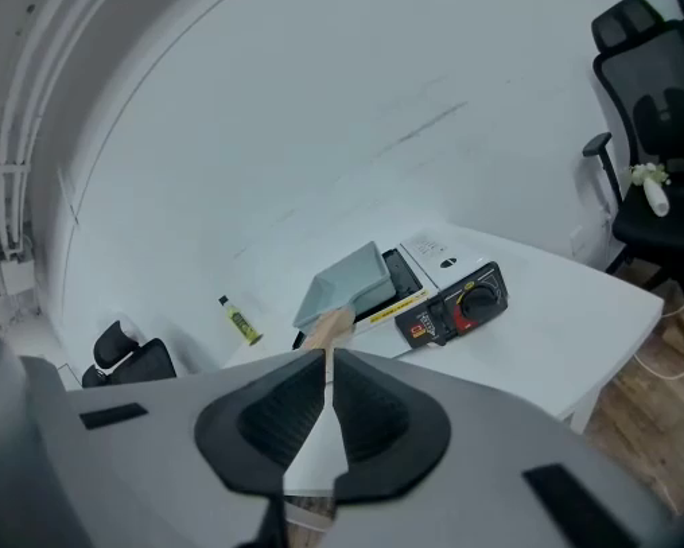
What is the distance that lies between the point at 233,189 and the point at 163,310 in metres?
0.829

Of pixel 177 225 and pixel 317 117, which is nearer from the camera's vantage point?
pixel 317 117

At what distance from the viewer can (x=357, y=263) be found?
454 mm

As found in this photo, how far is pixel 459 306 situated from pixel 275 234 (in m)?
0.646

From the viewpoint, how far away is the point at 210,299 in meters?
0.834

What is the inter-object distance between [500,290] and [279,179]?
27.03 inches

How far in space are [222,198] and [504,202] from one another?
1.053m

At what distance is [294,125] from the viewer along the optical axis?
570 mm

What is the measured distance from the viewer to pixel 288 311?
80.7 centimetres

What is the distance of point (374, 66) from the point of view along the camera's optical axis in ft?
1.559

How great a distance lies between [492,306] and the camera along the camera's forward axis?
8.48 inches

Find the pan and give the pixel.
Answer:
(346, 282)

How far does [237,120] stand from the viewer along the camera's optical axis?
0.570 m

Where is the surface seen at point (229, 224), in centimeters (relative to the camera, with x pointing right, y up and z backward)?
(-44.2, 19.0, -71.1)

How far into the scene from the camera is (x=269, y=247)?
28.65 inches

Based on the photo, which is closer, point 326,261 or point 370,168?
point 370,168

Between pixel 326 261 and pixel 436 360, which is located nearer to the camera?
pixel 436 360

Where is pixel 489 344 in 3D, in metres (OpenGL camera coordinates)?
(0.173, -0.086, -0.210)
